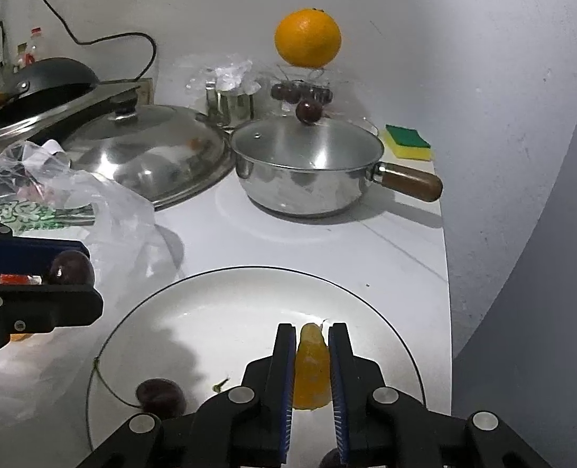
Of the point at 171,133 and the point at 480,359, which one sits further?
the point at 480,359

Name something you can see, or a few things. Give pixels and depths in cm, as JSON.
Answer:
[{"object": "soft orange segment", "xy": [310, 372], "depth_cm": 11.0}]

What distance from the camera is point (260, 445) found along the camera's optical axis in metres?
0.065

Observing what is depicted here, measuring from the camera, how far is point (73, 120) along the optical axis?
443mm

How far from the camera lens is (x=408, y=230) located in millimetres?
331

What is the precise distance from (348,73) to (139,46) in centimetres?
48.9

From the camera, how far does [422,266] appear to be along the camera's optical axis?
0.936 feet

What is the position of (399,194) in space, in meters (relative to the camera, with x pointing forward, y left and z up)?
(0.393, -0.140, 0.051)

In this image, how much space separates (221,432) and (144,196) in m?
0.336

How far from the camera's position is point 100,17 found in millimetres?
589

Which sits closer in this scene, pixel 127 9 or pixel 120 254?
pixel 120 254

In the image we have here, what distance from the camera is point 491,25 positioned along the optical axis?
1.266 ft

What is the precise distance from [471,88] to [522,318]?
0.392m

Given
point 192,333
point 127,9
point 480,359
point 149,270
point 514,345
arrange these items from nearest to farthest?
point 192,333 < point 149,270 < point 514,345 < point 480,359 < point 127,9

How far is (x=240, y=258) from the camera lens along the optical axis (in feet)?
0.936

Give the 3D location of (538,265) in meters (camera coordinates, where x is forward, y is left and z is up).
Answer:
(0.334, -0.326, -0.038)

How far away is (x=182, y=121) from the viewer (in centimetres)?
41.2

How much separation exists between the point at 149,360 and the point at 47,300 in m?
0.101
